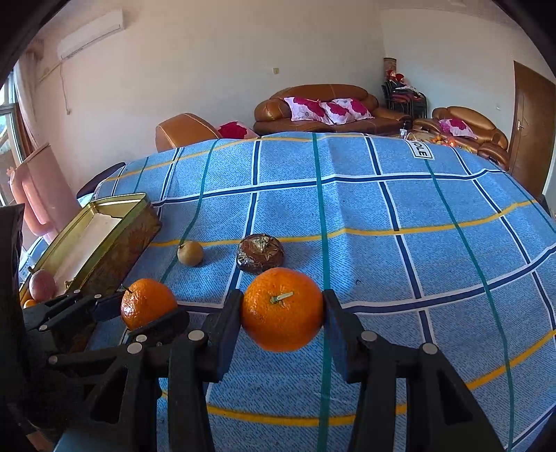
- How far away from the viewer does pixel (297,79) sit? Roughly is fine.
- Roughly 227 cm from the viewpoint.
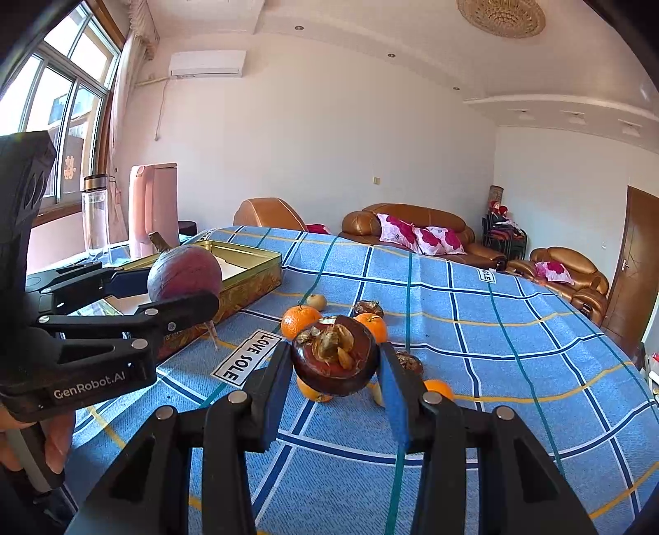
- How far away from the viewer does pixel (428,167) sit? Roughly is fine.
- Roughly 305 cm from the viewpoint.
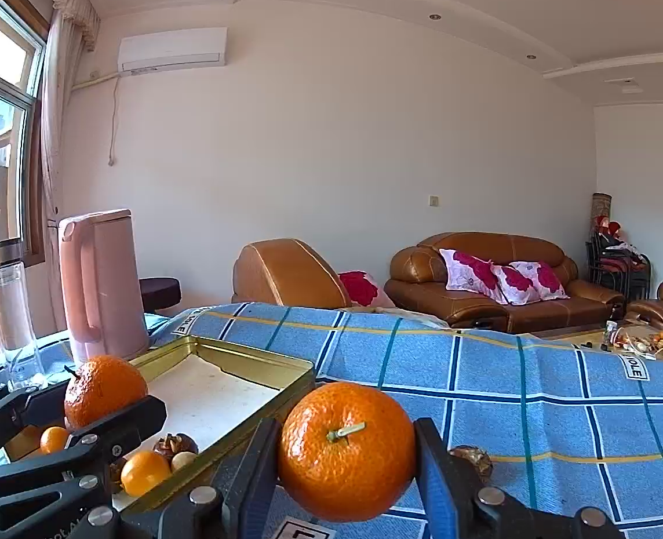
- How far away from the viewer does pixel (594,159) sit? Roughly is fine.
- Roughly 348 cm from the viewpoint.
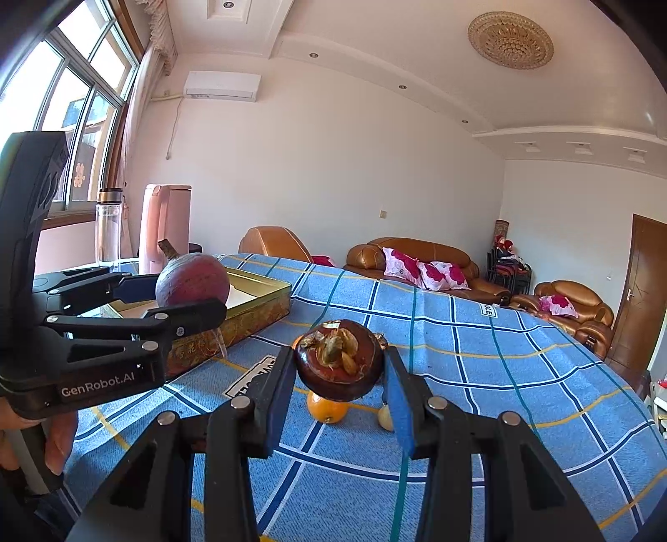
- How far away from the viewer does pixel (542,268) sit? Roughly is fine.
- Roughly 307 cm from the viewpoint.
